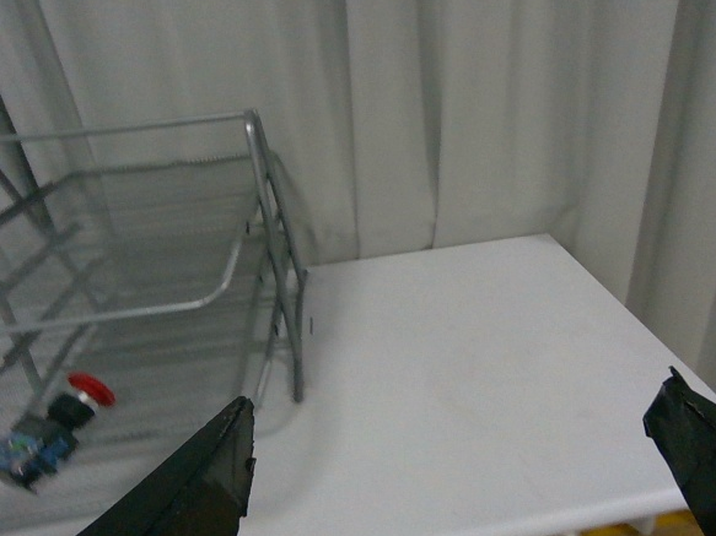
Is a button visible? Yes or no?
yes
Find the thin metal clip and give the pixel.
not in this picture
